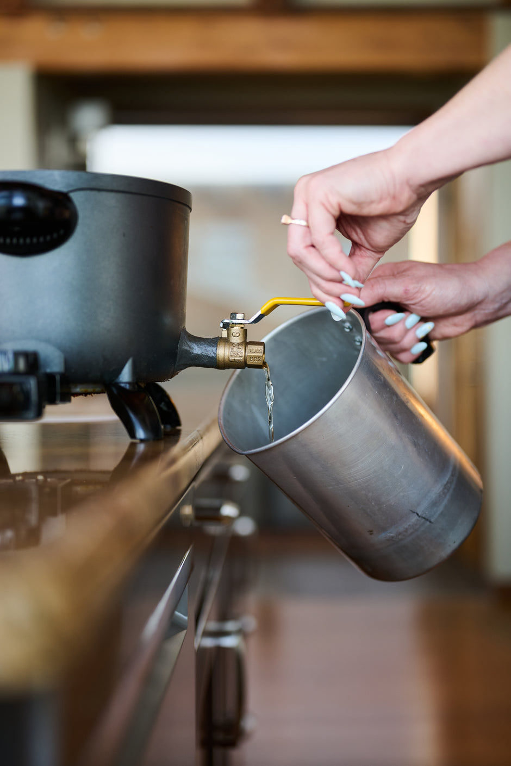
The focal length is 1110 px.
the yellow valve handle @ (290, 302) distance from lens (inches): 30
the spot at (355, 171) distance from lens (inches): 30
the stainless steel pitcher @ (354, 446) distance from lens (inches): 28
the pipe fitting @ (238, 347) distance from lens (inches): 30
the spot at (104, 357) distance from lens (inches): 29
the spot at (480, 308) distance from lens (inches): 38
